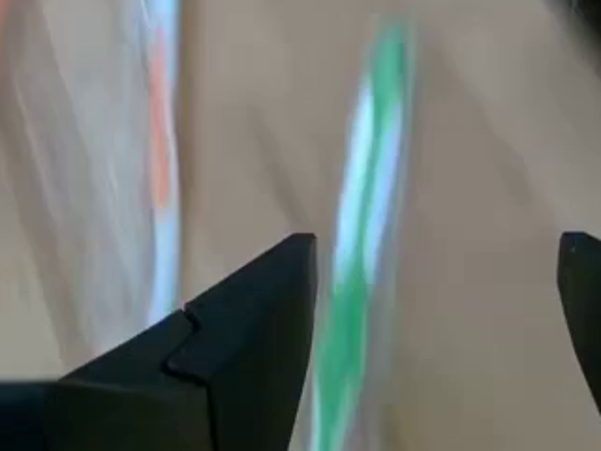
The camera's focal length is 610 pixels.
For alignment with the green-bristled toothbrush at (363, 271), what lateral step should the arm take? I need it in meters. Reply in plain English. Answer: Relative to the jaws, the side-to-side position of the green-bristled toothbrush at (363, 271) is 0.015 m left.
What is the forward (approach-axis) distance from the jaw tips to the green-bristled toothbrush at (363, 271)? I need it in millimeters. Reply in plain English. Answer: The along-axis distance from the fingertips to the green-bristled toothbrush at (363, 271) works out to 53 mm.
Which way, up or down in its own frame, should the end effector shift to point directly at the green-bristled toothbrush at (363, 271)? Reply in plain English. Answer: In the end effector's frame, pointing straight at the green-bristled toothbrush at (363, 271) requires the gripper to move down.
